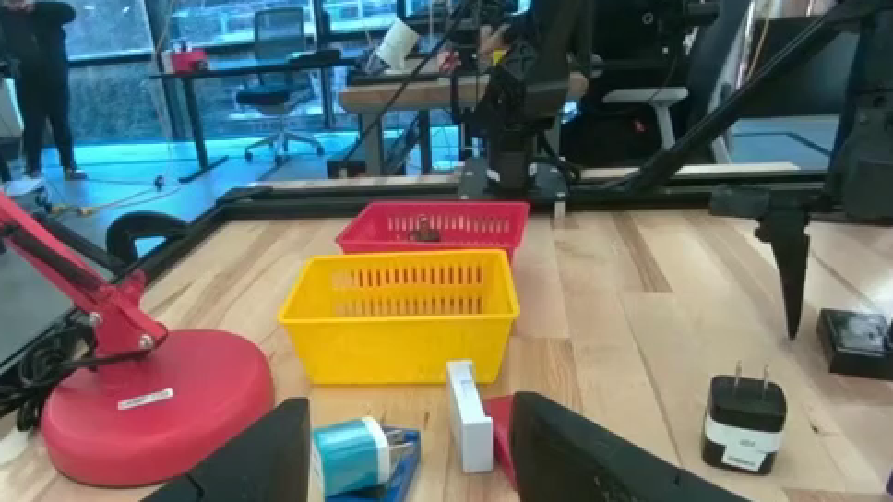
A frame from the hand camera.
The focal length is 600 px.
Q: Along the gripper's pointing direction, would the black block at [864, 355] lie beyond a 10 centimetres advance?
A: Yes
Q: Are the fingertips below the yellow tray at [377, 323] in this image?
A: Yes
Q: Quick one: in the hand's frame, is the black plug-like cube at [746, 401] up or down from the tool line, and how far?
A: 8.7 centimetres down
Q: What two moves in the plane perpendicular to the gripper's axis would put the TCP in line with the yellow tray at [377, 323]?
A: 0.2 centimetres left and 7.8 centimetres down
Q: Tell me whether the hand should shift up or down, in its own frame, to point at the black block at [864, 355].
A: Down
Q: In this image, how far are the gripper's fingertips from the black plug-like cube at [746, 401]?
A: 26.0 centimetres
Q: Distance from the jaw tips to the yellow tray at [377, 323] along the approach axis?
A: 25.0 centimetres
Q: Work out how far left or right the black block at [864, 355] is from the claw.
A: 29.4 centimetres right
